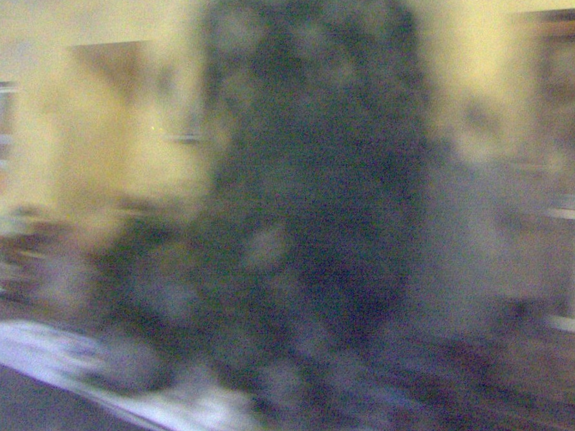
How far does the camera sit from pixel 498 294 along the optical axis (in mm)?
4690

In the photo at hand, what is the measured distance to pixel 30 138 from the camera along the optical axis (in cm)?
903

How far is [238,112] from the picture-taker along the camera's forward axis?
3.84 meters

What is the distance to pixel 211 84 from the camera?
12.7ft

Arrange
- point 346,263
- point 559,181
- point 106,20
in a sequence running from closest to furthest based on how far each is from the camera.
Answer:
point 346,263
point 559,181
point 106,20

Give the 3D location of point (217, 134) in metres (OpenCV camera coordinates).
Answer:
(-0.39, -0.46, 3.92)

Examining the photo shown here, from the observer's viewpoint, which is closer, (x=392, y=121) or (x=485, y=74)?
(x=392, y=121)

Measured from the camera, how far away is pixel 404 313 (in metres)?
3.58

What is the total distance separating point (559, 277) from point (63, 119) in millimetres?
6253

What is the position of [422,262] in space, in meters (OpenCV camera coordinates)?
(0.76, 0.26, 3.51)

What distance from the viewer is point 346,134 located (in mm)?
3475

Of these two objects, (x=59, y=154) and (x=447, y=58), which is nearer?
(x=447, y=58)

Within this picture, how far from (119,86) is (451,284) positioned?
5863 mm

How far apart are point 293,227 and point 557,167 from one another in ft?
10.4

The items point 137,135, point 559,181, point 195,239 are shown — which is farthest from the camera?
point 137,135

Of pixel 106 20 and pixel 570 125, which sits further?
pixel 106 20

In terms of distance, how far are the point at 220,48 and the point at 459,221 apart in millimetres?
2194

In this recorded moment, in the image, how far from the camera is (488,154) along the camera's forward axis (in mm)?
4778

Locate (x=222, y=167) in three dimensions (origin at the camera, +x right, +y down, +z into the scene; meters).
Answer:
(-0.35, -0.26, 3.84)

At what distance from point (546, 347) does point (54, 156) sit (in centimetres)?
638

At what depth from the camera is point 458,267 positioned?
4846 millimetres

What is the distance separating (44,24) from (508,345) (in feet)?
23.8

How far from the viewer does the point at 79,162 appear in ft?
28.8
